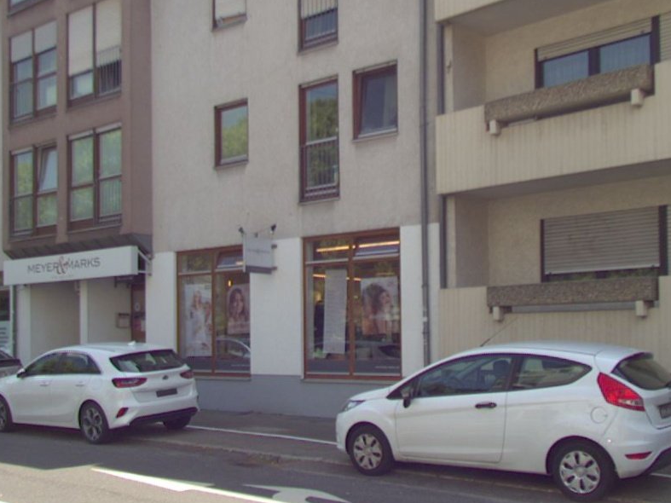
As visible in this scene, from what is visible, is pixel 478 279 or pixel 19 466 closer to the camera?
pixel 19 466

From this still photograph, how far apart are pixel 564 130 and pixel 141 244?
377 inches

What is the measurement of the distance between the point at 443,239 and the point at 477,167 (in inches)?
50.4

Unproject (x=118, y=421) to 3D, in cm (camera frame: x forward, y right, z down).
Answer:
(1219, -320, 242)

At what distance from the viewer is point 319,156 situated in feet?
57.6

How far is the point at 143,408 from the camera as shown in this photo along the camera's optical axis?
12449mm

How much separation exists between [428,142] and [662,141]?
403cm

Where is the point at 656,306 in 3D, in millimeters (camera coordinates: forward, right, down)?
(11362, 4202, 716)

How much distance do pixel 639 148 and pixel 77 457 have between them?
8.86 meters

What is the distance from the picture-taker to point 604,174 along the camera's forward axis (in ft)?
39.5

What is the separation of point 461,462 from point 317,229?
7.61 meters

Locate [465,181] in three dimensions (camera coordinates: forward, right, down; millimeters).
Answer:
(13533, 2029, -1050)

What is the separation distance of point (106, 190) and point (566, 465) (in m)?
13.4

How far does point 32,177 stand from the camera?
2103cm

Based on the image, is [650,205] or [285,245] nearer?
[650,205]

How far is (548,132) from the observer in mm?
12639

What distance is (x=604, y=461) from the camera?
26.0 ft

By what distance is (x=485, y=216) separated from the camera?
14.7m

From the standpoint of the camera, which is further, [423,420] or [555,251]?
[555,251]

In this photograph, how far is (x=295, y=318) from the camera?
15.9 meters

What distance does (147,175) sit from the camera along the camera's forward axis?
1851 centimetres

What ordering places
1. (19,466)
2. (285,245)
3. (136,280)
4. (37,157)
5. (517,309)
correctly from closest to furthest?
(19,466)
(517,309)
(285,245)
(136,280)
(37,157)

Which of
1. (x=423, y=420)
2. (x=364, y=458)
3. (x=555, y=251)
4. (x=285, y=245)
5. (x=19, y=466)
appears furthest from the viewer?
(x=285, y=245)
